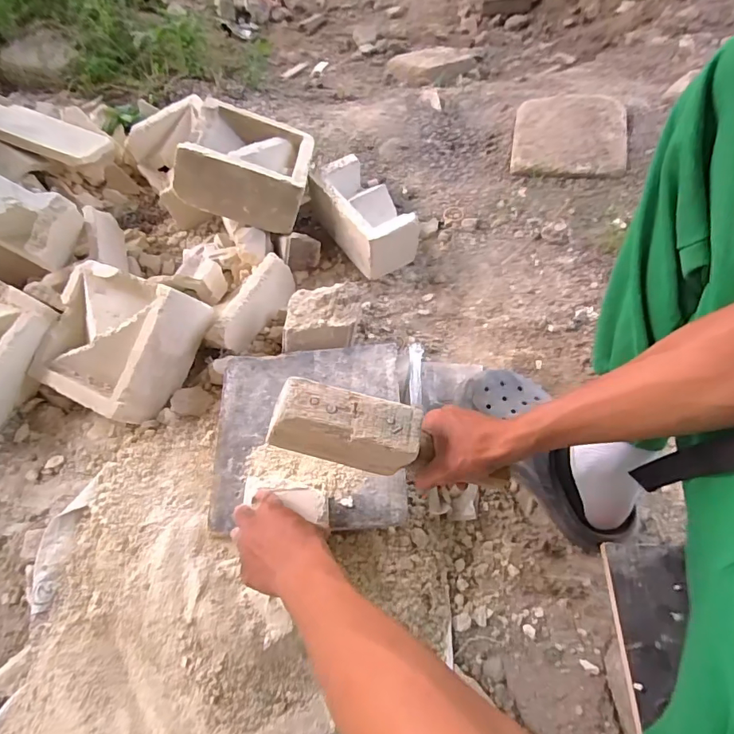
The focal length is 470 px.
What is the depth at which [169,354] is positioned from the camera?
672 millimetres

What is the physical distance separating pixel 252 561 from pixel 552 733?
37.4cm

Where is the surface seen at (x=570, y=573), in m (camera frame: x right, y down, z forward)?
(0.246, 0.250, 0.569)

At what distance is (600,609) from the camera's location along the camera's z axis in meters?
0.55

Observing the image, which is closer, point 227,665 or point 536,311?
point 227,665

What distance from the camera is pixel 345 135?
0.97m

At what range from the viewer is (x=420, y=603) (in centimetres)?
55.1

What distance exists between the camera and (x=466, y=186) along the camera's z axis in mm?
903

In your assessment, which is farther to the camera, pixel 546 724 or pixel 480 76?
pixel 480 76

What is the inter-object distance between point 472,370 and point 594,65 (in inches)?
36.31

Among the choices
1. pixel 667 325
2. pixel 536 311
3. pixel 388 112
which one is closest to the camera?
pixel 667 325

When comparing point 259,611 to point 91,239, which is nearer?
point 259,611

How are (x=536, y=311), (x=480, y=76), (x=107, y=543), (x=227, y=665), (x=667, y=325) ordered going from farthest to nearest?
(x=480, y=76)
(x=536, y=311)
(x=107, y=543)
(x=227, y=665)
(x=667, y=325)

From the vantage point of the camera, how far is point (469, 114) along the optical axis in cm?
103.9

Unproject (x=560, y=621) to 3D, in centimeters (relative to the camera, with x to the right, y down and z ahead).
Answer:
(22.8, 30.1, 55.7)

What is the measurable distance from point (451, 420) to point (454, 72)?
1.24 metres

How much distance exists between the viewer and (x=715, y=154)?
35.7 centimetres

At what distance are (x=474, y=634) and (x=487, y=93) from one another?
3.580 ft

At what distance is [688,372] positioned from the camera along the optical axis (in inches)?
13.20

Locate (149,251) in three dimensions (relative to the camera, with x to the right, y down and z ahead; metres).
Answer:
(-0.412, -0.218, 0.891)

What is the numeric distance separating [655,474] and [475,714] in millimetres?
317

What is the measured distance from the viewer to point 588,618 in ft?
1.80
